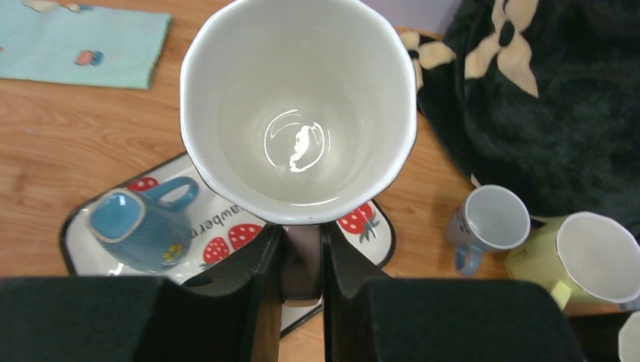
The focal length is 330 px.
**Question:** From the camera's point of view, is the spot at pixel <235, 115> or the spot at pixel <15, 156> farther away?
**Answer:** the spot at pixel <15, 156>

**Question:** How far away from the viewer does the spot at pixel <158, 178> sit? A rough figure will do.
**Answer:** 430 millimeters

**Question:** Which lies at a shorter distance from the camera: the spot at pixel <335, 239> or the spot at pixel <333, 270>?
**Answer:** the spot at pixel <333, 270>

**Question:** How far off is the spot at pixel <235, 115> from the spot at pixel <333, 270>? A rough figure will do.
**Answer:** 76 millimeters

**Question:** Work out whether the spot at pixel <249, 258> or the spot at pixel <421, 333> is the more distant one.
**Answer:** the spot at pixel <249, 258>

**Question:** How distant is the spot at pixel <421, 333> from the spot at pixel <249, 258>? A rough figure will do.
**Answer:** 68 millimeters

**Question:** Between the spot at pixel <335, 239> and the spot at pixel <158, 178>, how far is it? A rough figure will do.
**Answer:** 388 millimeters

